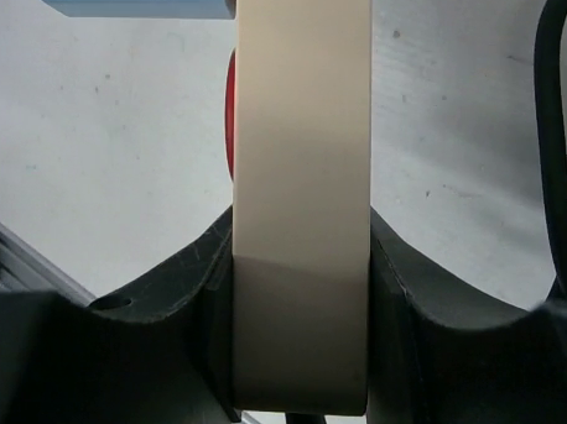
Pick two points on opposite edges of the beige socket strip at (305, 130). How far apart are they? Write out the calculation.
Physical size ≈ 2.7 cm
Edges: (235, 130), (369, 131)
Apparent size = √((369 - 235)² + (131 - 130)²) = 134 px
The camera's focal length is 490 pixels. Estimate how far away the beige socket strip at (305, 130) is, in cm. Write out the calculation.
Depth = focal length × physical size / apparent size = 490 × 2.7 / 134 = 9.9 cm
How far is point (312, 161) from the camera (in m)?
0.098
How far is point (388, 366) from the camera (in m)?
0.089
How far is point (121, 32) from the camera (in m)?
0.274
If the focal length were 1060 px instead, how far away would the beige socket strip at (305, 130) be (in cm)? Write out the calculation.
Depth = focal length × physical size / apparent size = 1060 × 2.7 / 134 = 21.4 cm
